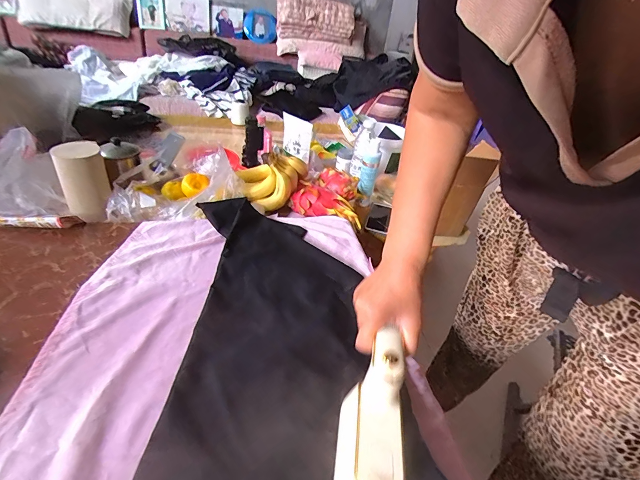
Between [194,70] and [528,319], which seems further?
[194,70]

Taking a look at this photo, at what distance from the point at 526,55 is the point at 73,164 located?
0.823 meters

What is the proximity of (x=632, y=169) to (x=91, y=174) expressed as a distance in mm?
906

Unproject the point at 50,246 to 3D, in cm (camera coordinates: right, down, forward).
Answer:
(-50.6, 1.3, 61.8)

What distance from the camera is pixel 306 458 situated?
1.219 feet

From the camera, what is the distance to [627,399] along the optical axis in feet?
1.398

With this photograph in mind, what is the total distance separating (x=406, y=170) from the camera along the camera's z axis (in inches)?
16.15

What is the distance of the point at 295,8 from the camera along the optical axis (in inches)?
89.19

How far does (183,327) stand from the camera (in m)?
0.499

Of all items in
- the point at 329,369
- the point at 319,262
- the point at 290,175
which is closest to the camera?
the point at 329,369

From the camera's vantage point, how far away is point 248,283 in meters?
0.580

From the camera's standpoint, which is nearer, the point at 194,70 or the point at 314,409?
the point at 314,409

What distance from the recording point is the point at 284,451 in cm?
37.4

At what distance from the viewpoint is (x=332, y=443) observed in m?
0.385

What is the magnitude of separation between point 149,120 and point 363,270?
1068 mm

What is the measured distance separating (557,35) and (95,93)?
2476 mm

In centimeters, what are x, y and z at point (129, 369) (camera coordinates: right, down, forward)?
(-25.2, 17.1, 43.6)

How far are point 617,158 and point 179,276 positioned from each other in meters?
0.590

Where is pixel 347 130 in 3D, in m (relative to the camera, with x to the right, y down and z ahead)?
(0.121, -0.481, 1.445)

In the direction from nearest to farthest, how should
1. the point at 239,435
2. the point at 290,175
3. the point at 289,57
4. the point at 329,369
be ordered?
the point at 239,435
the point at 329,369
the point at 290,175
the point at 289,57

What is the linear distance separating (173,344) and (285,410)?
0.190 metres

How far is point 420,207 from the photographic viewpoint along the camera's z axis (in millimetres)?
400

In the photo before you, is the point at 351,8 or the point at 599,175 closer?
the point at 599,175
